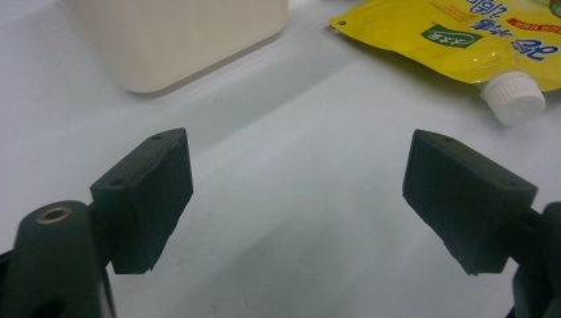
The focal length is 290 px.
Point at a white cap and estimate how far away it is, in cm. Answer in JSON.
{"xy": [512, 96], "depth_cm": 13.8}
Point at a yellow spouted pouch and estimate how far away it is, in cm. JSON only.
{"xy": [486, 41], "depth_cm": 17.5}
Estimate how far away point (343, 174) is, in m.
0.14
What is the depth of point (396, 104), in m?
0.17
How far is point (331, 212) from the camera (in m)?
0.13
